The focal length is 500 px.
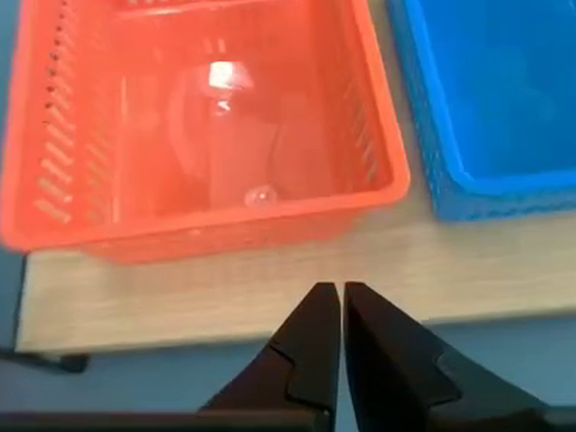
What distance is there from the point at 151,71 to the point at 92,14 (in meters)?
0.032

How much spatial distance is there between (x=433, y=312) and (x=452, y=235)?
3.1 centimetres

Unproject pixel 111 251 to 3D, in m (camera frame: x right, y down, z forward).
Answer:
(-0.057, 0.011, 0.162)

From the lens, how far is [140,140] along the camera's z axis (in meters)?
0.213

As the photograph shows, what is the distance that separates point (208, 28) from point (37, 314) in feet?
0.480

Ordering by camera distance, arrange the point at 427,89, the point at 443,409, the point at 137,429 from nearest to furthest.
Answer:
the point at 137,429 < the point at 443,409 < the point at 427,89

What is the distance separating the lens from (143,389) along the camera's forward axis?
8.25 inches

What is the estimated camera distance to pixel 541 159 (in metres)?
0.200

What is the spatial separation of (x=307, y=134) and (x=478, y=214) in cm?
7.8

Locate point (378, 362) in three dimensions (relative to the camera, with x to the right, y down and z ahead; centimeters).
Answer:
(1.3, 2.2, 7.2)

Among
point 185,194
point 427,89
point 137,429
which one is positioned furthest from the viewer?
point 185,194

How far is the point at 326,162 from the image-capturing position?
0.205 meters

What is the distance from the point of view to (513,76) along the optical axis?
21.8cm

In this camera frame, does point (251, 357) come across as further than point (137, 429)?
Yes

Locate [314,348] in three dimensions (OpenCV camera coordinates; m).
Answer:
(0.004, 0.020, 0.073)

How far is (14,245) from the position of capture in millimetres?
133

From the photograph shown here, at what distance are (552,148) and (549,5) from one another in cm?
7.9

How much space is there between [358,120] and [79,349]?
0.127m

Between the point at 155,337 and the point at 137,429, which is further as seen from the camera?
the point at 155,337

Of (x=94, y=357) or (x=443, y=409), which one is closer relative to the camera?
(x=443, y=409)

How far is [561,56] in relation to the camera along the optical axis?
0.221 metres

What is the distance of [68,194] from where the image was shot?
16.6 cm

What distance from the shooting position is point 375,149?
152 mm
